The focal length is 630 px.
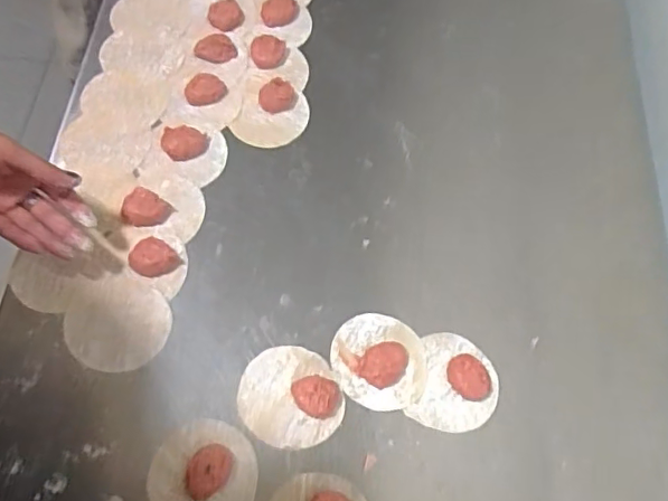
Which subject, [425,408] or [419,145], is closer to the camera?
[425,408]

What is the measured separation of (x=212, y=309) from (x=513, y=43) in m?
0.468

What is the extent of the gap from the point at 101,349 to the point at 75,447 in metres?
0.080

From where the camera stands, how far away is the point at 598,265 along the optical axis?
23.66 inches

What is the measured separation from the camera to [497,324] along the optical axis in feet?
1.872

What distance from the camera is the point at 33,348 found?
0.516m

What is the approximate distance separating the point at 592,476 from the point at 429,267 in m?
0.218

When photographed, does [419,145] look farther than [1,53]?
No

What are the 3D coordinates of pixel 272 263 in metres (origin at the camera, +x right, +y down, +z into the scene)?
(-0.057, 0.012, 0.581)

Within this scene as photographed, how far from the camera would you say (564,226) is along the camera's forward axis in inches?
24.32

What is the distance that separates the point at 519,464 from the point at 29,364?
1.349 ft

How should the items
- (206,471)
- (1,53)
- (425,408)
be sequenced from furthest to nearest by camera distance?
(1,53), (425,408), (206,471)

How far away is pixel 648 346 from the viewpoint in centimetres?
56.7

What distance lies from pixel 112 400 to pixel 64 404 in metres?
0.038

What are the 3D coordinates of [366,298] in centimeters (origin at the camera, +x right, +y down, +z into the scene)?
(2.9, 4.3, 57.0)

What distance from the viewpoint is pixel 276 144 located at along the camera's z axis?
0.634 meters

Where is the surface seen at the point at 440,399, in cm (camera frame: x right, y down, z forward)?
(8.9, 12.5, 53.5)

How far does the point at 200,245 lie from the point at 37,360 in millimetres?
168

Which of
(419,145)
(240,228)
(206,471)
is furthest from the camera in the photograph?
(419,145)

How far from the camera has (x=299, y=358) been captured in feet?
1.761

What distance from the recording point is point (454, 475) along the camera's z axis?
1.690 feet

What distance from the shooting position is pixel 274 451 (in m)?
0.502

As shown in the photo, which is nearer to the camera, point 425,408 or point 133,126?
point 425,408
